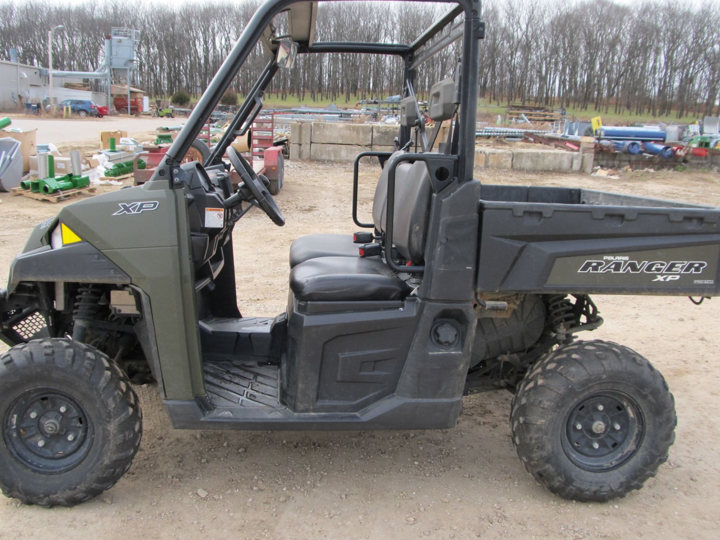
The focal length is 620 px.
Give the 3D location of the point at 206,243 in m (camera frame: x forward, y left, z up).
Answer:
(2.80, 0.70, 0.12)

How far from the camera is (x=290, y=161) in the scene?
632 inches

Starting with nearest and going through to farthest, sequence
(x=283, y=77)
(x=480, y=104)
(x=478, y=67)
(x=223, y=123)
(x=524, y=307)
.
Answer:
(x=478, y=67)
(x=524, y=307)
(x=283, y=77)
(x=223, y=123)
(x=480, y=104)

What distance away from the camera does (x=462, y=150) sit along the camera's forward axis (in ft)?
8.53

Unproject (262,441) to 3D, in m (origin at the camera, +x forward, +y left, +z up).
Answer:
(3.37, 0.53, -0.93)

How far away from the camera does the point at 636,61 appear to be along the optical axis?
4628cm

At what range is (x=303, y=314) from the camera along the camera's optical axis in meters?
2.75

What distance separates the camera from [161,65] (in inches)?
2397

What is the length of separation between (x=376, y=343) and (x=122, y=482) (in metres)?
1.39

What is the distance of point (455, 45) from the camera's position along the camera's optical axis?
2.83m

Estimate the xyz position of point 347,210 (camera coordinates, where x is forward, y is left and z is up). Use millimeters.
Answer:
(10974, 227, 1049)

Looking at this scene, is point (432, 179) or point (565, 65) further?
point (565, 65)

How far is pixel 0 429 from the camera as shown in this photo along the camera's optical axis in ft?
8.72

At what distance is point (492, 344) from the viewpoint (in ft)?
10.5

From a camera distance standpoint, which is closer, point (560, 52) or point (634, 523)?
point (634, 523)

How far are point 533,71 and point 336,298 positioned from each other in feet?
156

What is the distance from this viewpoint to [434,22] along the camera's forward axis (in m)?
3.29

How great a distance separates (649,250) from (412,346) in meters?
1.12

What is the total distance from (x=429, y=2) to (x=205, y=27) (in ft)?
205

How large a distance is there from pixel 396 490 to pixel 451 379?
639 millimetres

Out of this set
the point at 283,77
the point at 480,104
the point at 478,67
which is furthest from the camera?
the point at 480,104

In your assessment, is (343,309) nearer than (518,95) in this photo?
Yes

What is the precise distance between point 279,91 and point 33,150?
25.6 metres
